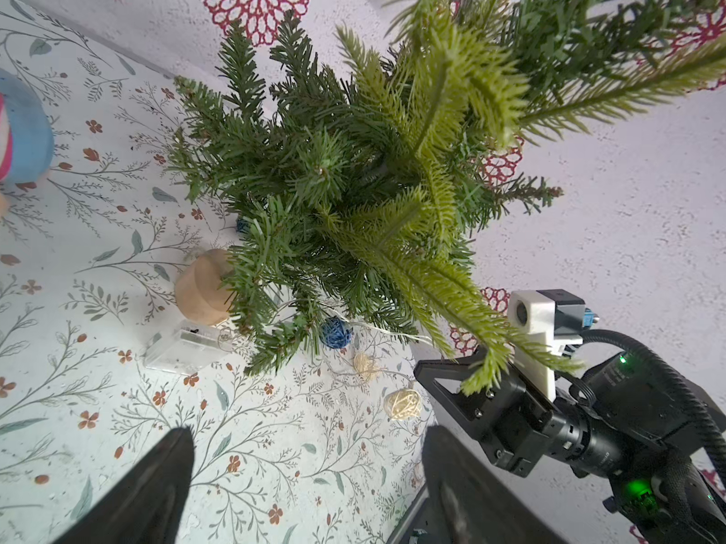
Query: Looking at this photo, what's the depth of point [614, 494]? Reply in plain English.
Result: Depth: 0.301 metres.
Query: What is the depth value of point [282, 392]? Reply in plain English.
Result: 0.384 metres from the camera.
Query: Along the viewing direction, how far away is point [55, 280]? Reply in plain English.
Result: It's roughly 0.229 metres from the lens.
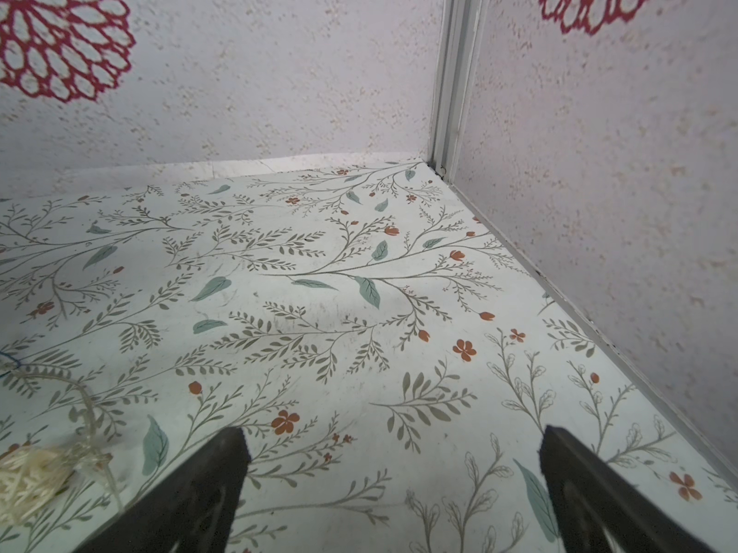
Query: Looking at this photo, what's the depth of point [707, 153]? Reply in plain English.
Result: Depth: 0.190 metres.
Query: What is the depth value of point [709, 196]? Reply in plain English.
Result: 0.194 metres from the camera.
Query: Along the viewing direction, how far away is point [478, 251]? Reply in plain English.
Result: It's roughly 0.307 metres from the lens.
